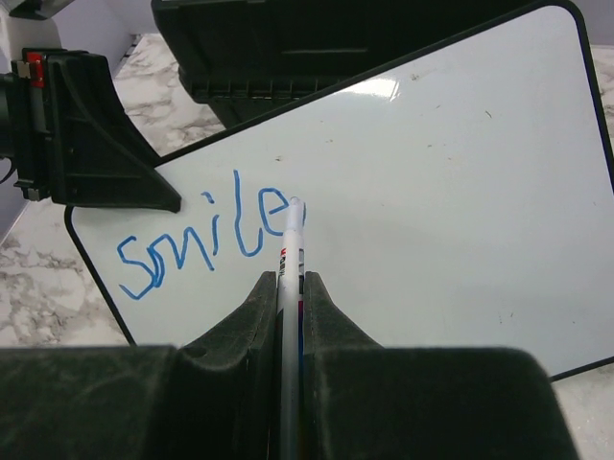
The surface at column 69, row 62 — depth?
Approximately 233 mm.

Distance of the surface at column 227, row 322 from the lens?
Approximately 93 mm.

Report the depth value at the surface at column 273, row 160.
Approximately 290 mm.

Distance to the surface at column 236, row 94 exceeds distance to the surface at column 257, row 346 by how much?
Approximately 378 mm.

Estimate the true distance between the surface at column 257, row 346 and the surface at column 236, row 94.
Approximately 430 mm.

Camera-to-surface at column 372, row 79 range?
Approximately 272 mm.

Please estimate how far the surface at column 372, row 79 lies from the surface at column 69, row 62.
Approximately 200 mm.

